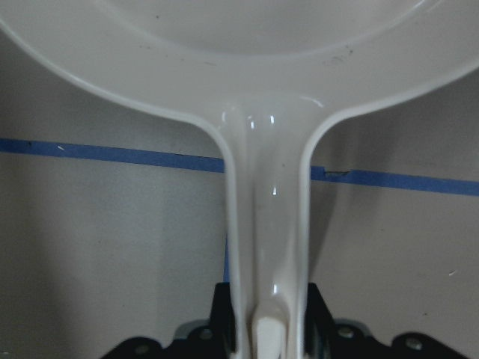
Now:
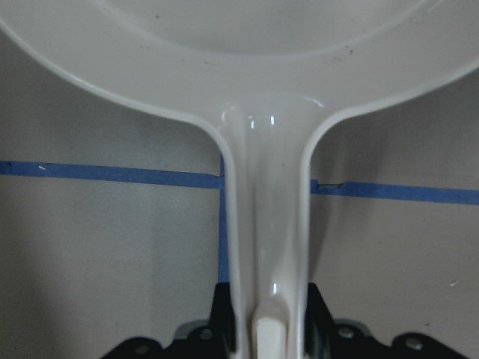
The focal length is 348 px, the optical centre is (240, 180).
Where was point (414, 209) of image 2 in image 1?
[415, 198]
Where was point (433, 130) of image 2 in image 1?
[436, 121]
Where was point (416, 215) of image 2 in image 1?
[417, 204]
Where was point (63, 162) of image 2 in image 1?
[81, 143]
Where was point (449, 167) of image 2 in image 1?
[450, 158]
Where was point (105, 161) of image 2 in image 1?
[122, 143]
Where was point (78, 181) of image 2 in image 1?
[94, 162]
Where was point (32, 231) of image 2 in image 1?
[47, 210]
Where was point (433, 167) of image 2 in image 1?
[435, 158]
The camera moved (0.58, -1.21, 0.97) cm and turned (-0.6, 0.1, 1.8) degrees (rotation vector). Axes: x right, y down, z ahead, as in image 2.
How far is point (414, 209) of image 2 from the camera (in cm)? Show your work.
Match in image 1: (415, 198)
Lens distortion: small
Without the rotation = (415, 198) rotated by (0.6, -0.1, -1.8) degrees = (415, 189)
Shift in y = 189 − 209 = -20 px
Pixels from centre = 189 − 180 = 9 px
Depth = (focal length × move down − pixels from centre × move ahead) / shift = (348 × (-1.21) − 9 × 0.97) / (-20) = (-421.08 − 8.73) / (-20) = -429.81 / (-20) = 21.5 cm
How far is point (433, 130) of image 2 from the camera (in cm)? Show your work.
Match in image 1: (436, 121)
Lens distortion: small
Without the rotation = (436, 121) rotated by (0.6, -0.1, -1.8) degrees = (434, 111)
Shift in y = 111 − 130 = -19 px
Pixels from centre = 111 − 180 = -69 px
Depth = (focal length × move down − pixels from centre × move ahead) / shift = (348 × (-1.21) − (-69) × 0.97) / (-19) = (-421.08 − (-66.93)) / (-19) = -354.15 / (-19) = 18.6 cm
